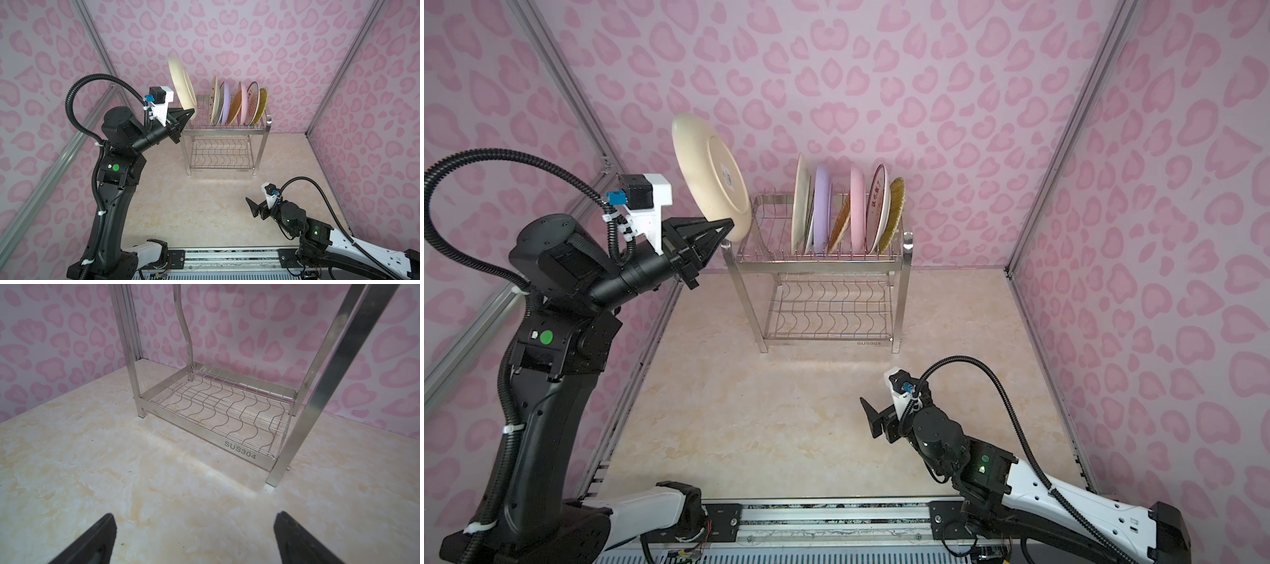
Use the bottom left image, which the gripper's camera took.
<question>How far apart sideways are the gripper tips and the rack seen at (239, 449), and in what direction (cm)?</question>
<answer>Right: 9.5 cm</answer>
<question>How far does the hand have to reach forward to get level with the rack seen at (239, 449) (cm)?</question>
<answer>21.0 cm</answer>
